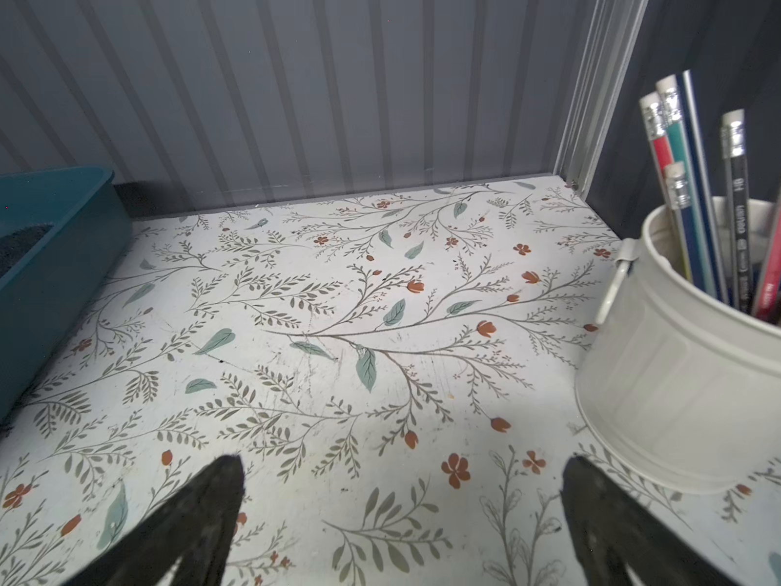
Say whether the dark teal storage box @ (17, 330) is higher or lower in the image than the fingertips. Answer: higher
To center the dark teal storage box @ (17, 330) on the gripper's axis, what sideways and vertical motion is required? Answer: left: 10.8 in; down: 1.6 in
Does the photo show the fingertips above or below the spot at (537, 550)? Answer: above
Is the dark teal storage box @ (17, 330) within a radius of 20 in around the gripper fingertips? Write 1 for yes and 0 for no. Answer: 1
